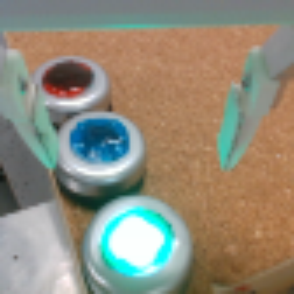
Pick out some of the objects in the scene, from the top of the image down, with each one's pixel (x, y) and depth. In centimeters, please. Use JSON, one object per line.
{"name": "red button", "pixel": [71, 78], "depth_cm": 30.7}
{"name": "blue button", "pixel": [99, 141], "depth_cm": 26.4}
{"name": "gray metal block", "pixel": [26, 176], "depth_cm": 152.5}
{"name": "lit green button", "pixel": [138, 243], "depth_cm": 22.0}
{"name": "gray metal block", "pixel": [36, 257], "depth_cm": 71.3}

